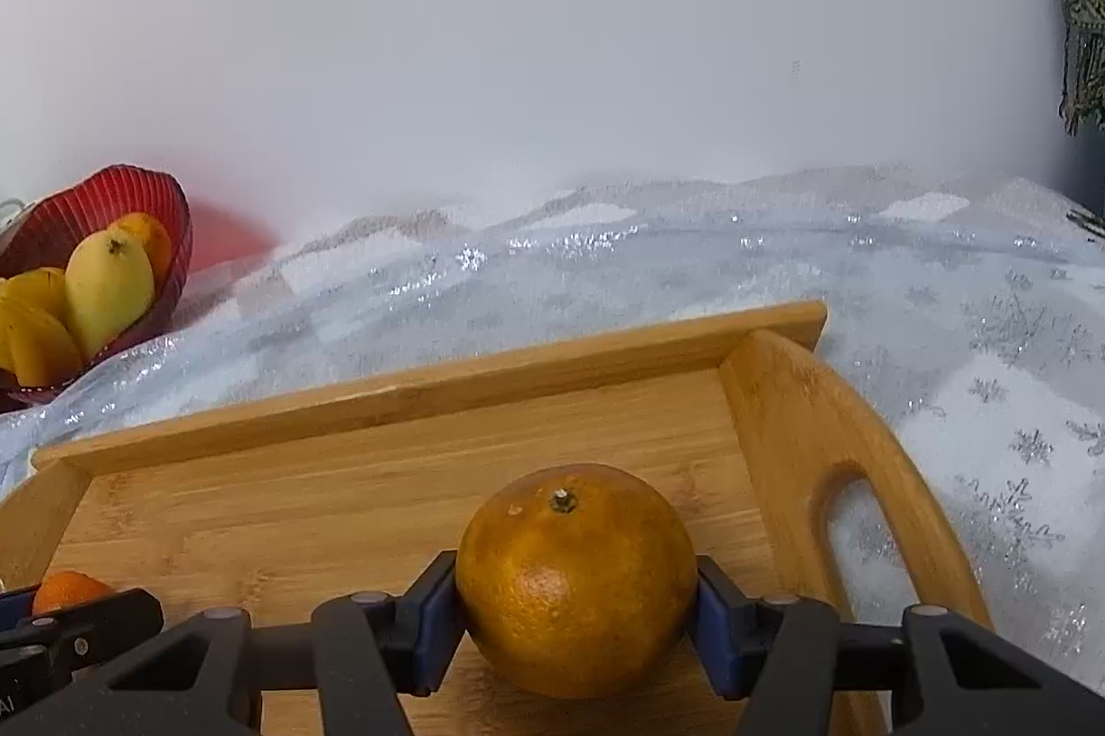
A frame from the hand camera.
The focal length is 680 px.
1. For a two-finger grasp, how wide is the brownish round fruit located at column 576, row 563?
The real width of the brownish round fruit located at column 576, row 563 is roughly 1.8 inches.
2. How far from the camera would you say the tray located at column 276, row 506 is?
Measured from the camera, the tray located at column 276, row 506 is 9.2 inches away.
